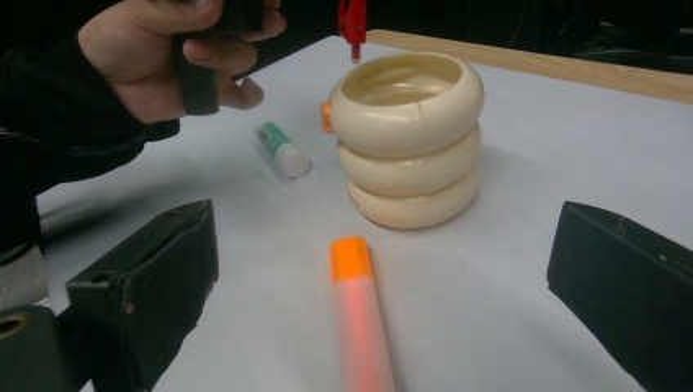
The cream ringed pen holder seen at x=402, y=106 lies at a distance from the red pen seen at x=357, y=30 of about 54 millimetres.
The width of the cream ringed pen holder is 93 millimetres.
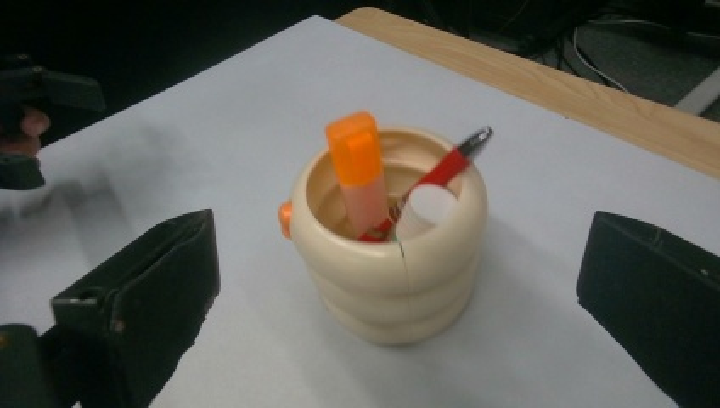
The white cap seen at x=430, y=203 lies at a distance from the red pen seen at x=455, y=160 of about 23 millimetres.
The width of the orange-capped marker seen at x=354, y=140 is 26 millimetres.
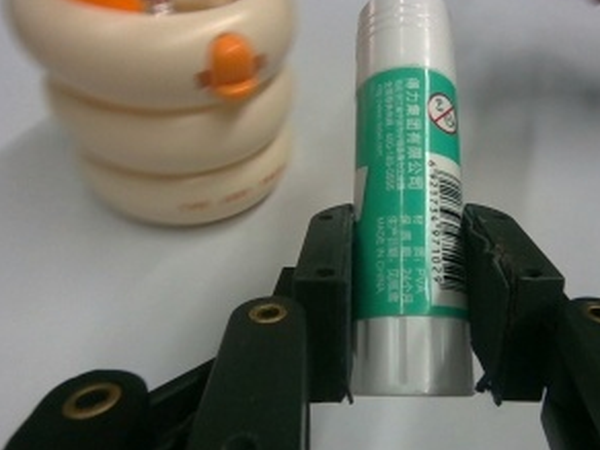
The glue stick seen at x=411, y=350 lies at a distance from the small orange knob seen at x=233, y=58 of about 120 millimetres.
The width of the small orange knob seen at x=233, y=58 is 16 millimetres.
